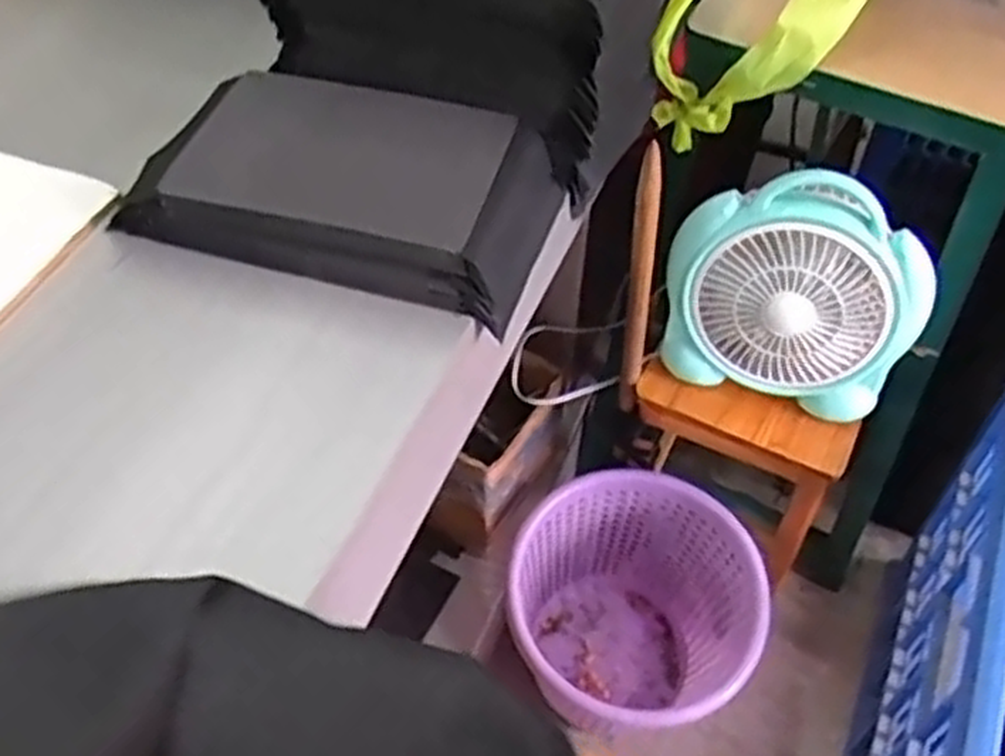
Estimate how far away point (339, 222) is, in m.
0.658
